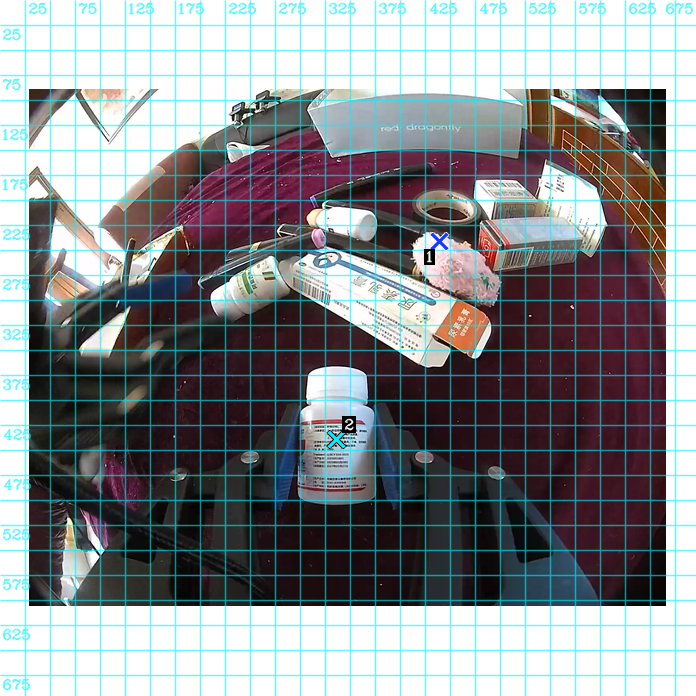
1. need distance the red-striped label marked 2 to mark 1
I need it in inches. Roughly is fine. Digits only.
5
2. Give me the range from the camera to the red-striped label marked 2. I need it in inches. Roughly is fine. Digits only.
4
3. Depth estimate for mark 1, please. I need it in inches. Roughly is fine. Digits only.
5
